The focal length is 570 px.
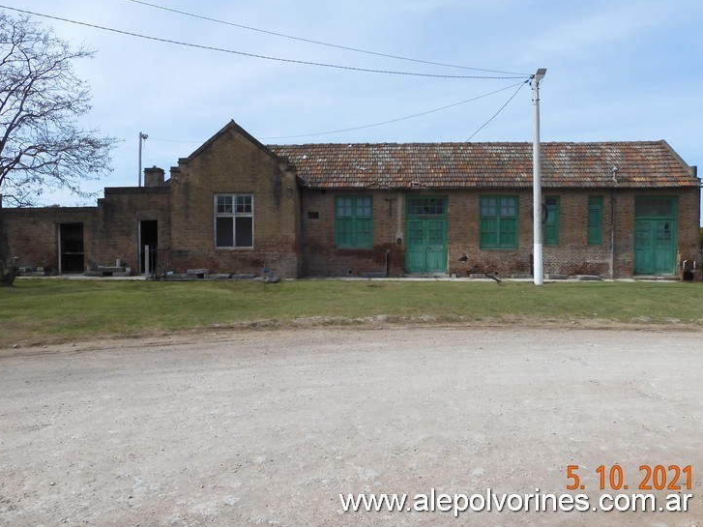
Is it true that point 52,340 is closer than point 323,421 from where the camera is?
No

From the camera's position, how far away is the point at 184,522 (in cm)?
343

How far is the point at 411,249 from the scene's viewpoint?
24473 millimetres

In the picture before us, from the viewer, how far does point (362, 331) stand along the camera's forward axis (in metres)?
11.1

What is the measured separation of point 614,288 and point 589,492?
15.8 meters

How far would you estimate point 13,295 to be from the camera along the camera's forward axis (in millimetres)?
16040

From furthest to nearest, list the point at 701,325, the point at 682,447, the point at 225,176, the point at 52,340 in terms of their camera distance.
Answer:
the point at 225,176
the point at 701,325
the point at 52,340
the point at 682,447

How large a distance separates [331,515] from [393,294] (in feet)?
41.7

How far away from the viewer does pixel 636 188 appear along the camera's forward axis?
77.5 feet

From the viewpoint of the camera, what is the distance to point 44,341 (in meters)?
9.92

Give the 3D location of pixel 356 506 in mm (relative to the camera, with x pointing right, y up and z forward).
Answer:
(31, -1547, 3657)

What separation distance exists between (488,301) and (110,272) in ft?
54.9

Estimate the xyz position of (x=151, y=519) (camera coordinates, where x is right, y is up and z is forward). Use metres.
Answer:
(-1.21, -1.55, 3.47)

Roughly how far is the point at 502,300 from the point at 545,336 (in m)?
4.32

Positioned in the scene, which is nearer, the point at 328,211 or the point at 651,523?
the point at 651,523

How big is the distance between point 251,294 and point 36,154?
412 inches

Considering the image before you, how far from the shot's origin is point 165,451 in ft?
14.9

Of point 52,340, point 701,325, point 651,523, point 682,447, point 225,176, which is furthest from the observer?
point 225,176

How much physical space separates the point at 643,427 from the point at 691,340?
5898 mm

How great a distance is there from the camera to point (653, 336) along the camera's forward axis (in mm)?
10526

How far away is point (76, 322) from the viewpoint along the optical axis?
11431 mm

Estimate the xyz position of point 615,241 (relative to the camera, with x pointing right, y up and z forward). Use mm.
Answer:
(11089, 939, 24014)

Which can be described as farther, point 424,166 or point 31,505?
point 424,166
